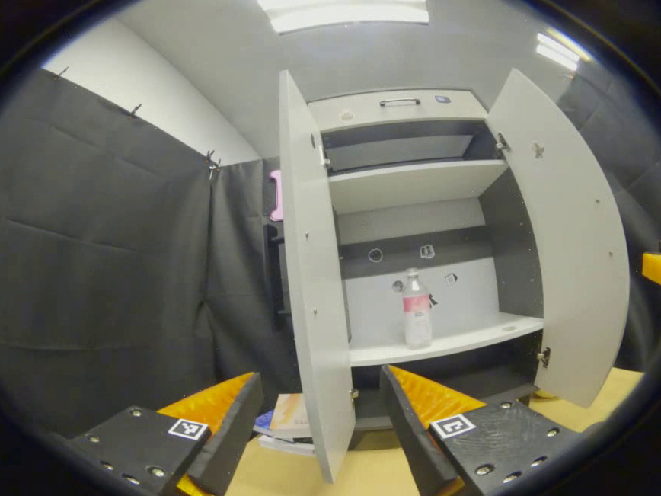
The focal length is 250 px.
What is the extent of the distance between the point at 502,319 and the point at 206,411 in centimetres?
76.8

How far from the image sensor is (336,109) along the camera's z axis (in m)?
0.632

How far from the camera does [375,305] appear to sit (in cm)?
75.6

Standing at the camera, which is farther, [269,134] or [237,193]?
[269,134]

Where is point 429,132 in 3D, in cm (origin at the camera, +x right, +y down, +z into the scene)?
(31.5, -40.7, 63.5)

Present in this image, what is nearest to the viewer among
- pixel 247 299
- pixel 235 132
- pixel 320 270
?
pixel 320 270

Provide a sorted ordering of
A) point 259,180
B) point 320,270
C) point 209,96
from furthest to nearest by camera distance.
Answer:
point 209,96 > point 259,180 > point 320,270

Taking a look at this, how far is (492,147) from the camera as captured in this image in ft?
1.821

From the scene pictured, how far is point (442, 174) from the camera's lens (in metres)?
0.576

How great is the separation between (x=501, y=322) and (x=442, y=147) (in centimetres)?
66.6

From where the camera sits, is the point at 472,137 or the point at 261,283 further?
the point at 261,283

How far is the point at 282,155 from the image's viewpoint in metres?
0.288

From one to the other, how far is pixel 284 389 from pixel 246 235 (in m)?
0.885

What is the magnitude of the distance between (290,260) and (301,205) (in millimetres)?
85

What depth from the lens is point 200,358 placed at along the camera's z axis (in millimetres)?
854

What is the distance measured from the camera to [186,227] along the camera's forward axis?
1.045m

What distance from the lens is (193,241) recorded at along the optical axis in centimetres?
107.1

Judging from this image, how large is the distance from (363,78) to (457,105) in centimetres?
245.8

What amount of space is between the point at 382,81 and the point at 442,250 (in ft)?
9.076

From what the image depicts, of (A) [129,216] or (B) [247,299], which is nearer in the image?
(A) [129,216]

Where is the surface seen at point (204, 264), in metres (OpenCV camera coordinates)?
(-0.634, 0.096, 1.110)

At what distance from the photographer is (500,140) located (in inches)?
19.21

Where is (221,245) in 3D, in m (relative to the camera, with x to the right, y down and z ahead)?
(-0.550, -0.014, 1.141)
